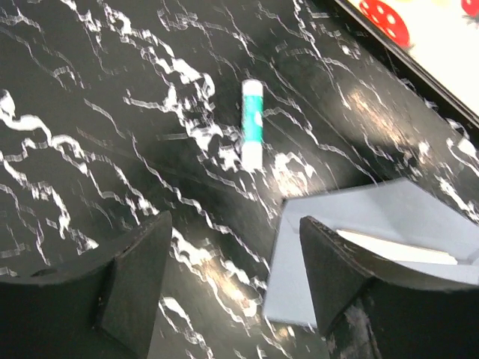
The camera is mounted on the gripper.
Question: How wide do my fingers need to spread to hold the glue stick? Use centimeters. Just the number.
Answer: 2.0

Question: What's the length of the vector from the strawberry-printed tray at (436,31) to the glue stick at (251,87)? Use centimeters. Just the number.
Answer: 20.6

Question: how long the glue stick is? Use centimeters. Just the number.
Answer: 9.0

